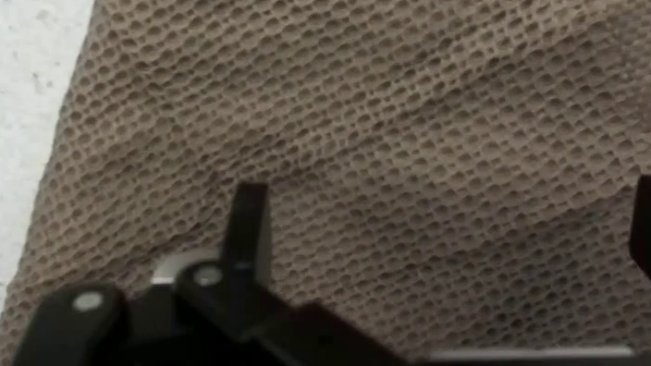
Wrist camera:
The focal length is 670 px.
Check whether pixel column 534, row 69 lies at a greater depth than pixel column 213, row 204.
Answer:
nope
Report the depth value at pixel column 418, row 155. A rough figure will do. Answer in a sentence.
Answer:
The picture puts pixel column 418, row 155 at a depth of 8 inches.
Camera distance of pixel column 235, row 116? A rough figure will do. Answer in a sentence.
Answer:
Pixel column 235, row 116 lies at roughly 8 inches from the camera.
